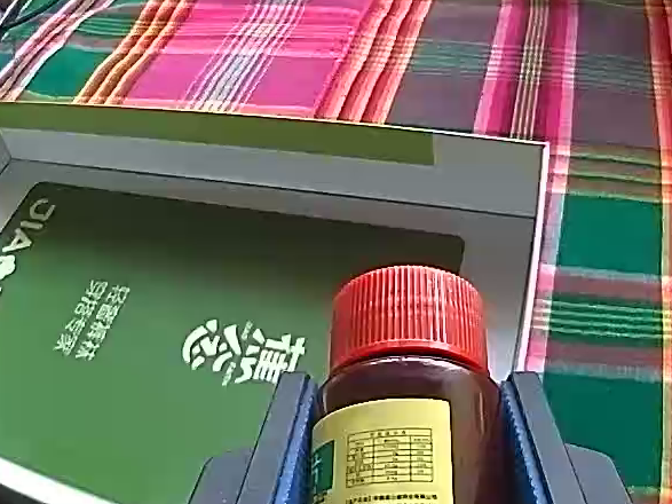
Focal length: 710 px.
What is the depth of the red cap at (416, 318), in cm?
11.6
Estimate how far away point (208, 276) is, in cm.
23.8
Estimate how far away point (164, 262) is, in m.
0.245
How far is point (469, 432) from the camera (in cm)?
9.8
